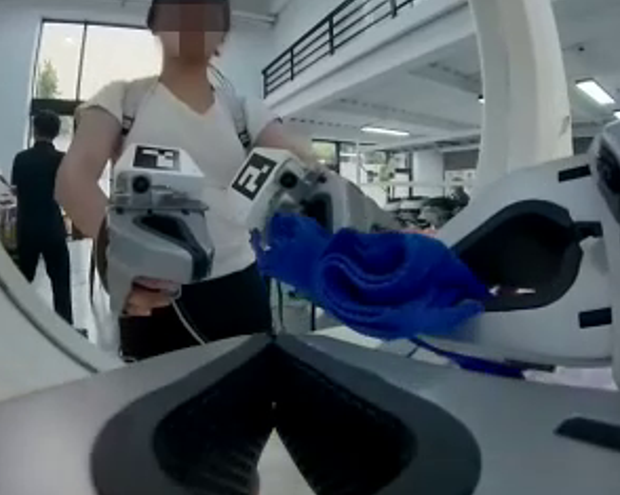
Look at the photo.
the depth at the spot at pixel 481,298, in cm? A rough figure will do. Leave out the unit.
15
the depth at the spot at pixel 538,346, in cm? A rough figure will do. Leave out the unit.
11
the depth at the spot at pixel 498,38, in cm? A rough figure will do. Leave out the unit.
26
the depth at the spot at pixel 467,220, in cm? A rough figure will do. Leave out the unit.
16
